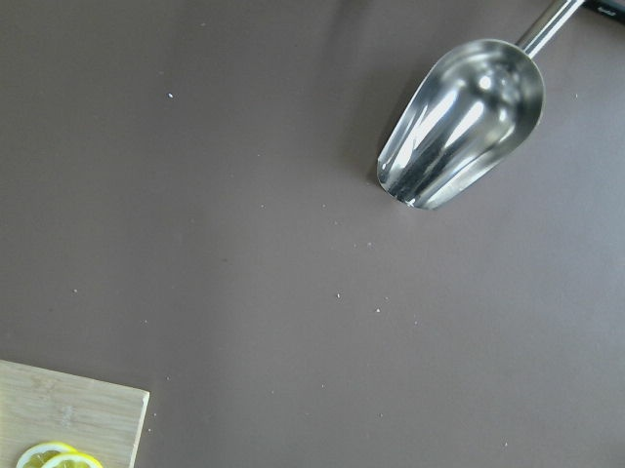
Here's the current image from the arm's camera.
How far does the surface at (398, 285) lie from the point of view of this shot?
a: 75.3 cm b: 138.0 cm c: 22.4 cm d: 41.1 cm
d

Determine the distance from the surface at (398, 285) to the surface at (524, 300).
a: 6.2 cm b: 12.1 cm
b

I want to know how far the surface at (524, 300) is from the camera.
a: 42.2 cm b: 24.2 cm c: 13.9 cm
a

